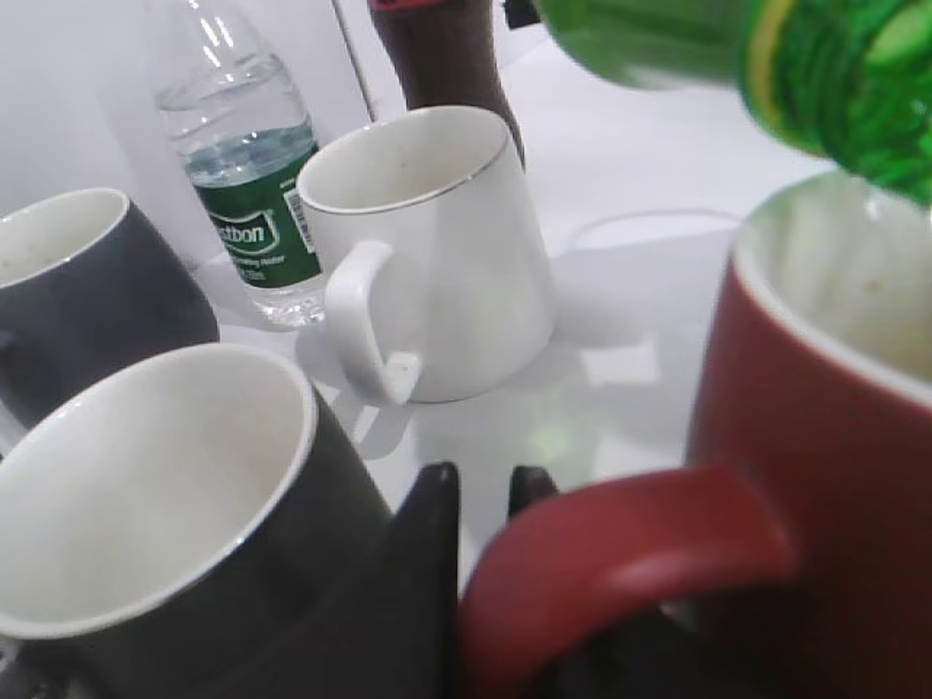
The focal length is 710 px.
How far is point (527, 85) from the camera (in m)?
0.53
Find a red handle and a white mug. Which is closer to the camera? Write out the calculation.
Red handle: at (612, 545), depth ≈ 7.0 cm
White mug: at (430, 246), depth ≈ 23.9 cm
Comparison: 7.0 < 23.9
Closer: red handle
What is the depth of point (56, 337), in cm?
26.7
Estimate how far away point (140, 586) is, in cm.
19.3
